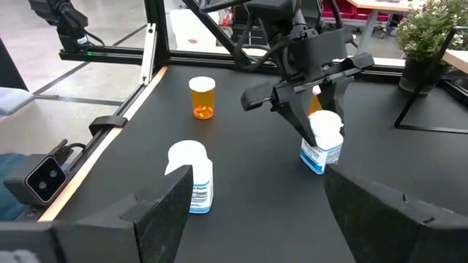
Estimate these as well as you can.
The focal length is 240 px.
Horizontal side of the white bottle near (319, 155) where the fingertips appear: left
Left/right direction to push the white bottle to the round white cap near (187, 150): left.
